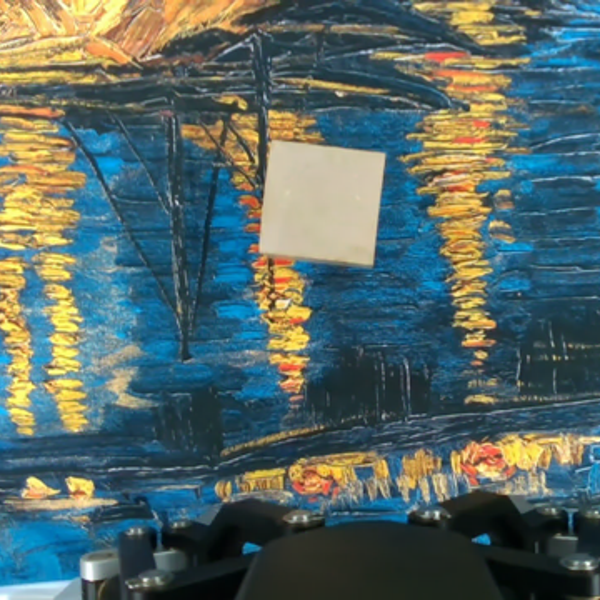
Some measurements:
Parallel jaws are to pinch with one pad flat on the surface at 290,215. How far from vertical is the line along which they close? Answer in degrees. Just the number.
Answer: 3
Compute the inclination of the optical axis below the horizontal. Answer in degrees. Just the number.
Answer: 85
